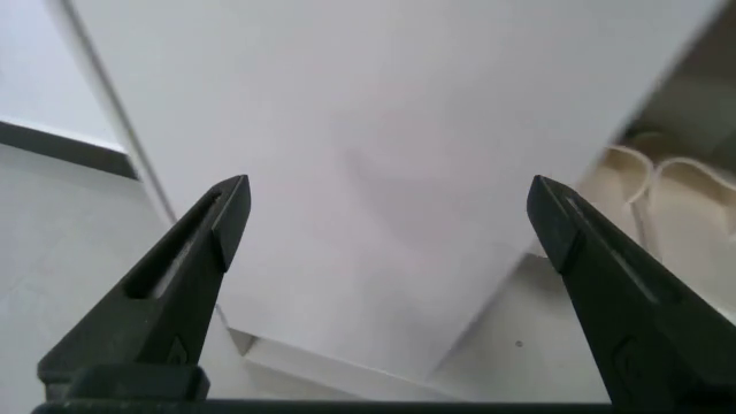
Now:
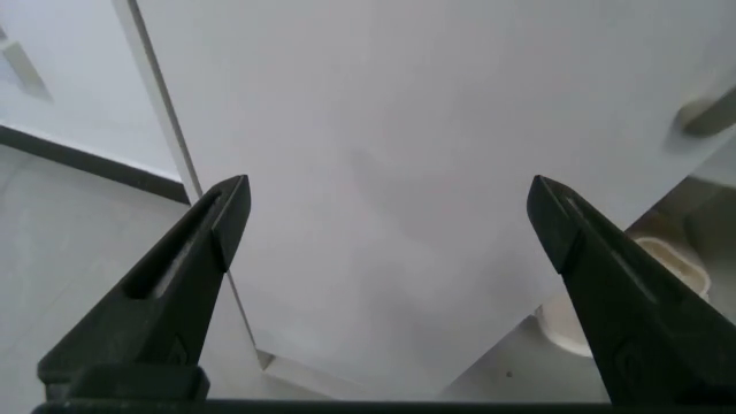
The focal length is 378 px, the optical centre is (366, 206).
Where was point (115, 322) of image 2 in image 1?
on the gripper
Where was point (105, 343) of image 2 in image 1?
on the gripper
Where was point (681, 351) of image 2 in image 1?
on the gripper
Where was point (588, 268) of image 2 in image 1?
on the gripper
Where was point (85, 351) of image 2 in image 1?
on the gripper
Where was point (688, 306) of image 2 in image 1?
on the gripper
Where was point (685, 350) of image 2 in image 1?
on the gripper
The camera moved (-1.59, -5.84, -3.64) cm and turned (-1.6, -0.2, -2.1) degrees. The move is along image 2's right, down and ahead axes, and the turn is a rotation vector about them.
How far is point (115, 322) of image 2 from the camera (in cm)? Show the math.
In image 1: it moves with the camera, so can't triangulate
Depth by eye ≈ 6.8 cm
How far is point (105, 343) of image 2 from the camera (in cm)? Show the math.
In image 1: it moves with the camera, so can't triangulate
Depth by eye ≈ 6.4 cm
